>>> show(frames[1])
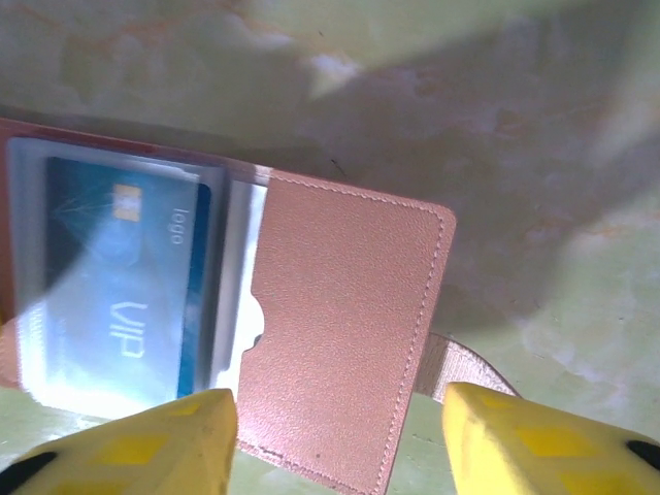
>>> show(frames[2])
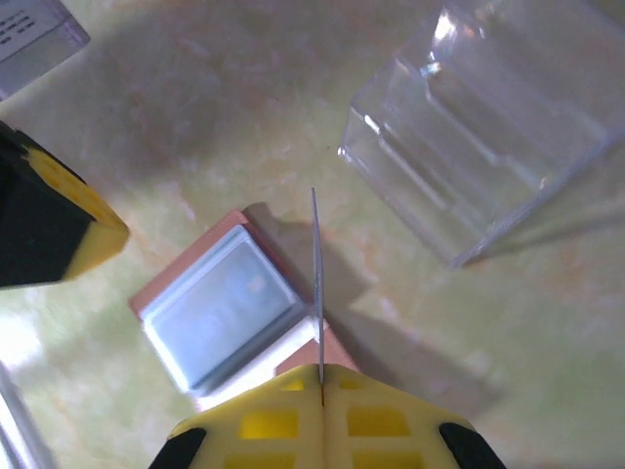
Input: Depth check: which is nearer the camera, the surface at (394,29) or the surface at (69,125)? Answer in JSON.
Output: {"value": "surface at (394,29)"}
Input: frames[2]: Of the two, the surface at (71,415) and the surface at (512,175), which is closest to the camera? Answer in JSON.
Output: {"value": "surface at (512,175)"}
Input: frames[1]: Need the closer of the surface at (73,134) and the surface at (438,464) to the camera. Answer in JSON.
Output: {"value": "surface at (73,134)"}
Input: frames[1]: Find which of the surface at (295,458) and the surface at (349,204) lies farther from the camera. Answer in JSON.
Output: {"value": "surface at (295,458)"}
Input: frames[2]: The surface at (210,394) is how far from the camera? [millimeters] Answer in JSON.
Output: {"value_mm": 240}
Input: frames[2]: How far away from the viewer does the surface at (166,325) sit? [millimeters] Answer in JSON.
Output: {"value_mm": 248}
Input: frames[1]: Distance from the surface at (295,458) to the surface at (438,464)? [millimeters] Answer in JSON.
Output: {"value_mm": 64}
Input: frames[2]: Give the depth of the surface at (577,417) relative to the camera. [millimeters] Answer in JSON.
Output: {"value_mm": 205}
